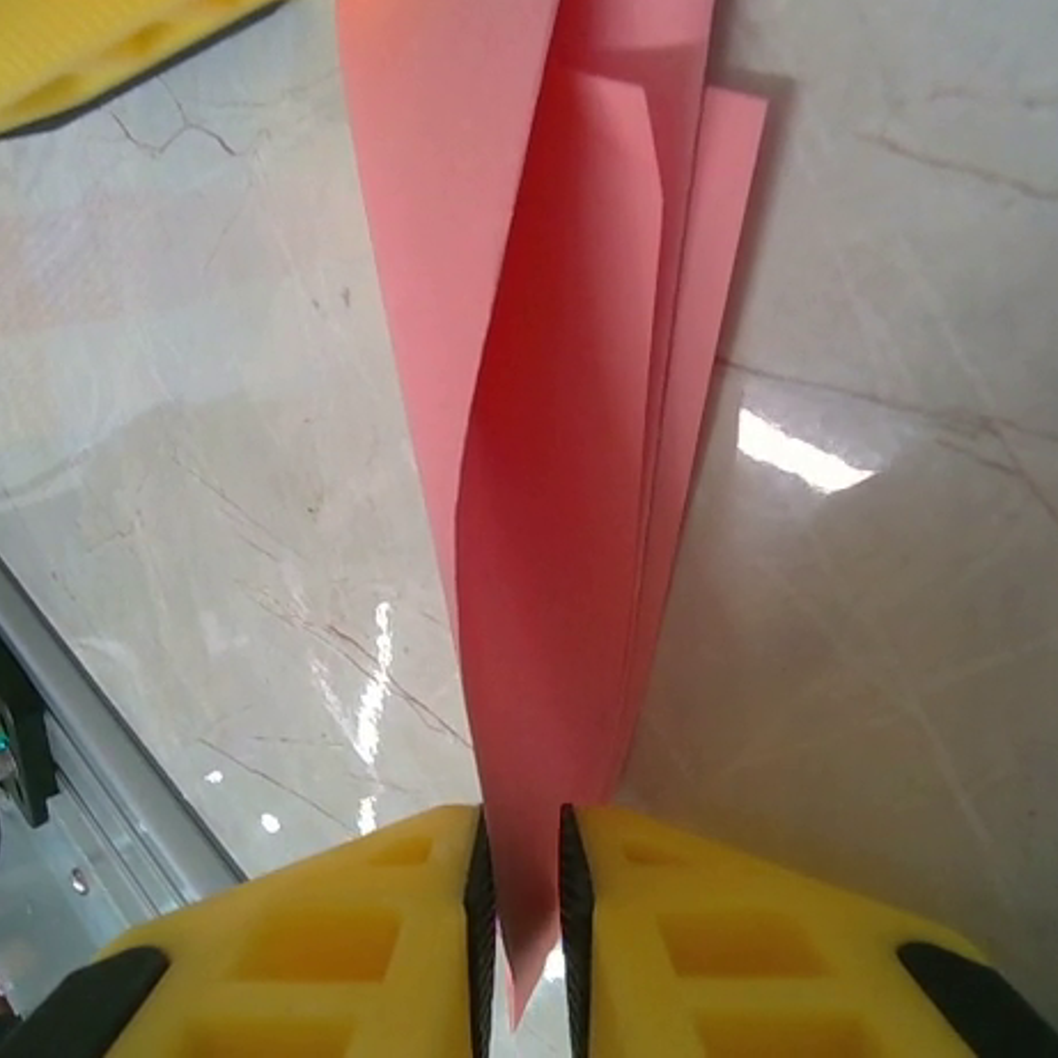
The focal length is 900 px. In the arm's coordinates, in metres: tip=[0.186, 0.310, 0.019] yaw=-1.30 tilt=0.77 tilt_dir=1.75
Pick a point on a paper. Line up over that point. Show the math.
Paper: at (556, 175)
Where the gripper would land: (542, 838)
Error right in the image ≈ -0.003 m
Error up in the image ≈ 0.065 m
Image right, in the arm's axes = (cos(yaw), sin(yaw)) = (cos(-1.30), sin(-1.30)) = (0.267, -0.964)
Image up, in the arm's axes = (-sin(yaw), cos(yaw)) = (0.964, 0.267)
Move = error right × image right + error up × image up = -0.003 × (0.267, -0.964) + 0.065 × (0.964, 0.267) = (0.062, 0.020) m
New position = tip + move = (0.186, 0.310) + (0.062, 0.020) = (0.248, 0.330) m
Length of the move = √(0.062² + 0.020²) = 0.065 m
Already lined up (within 0.02 m)? 0.065 ≥ 0.02, so no
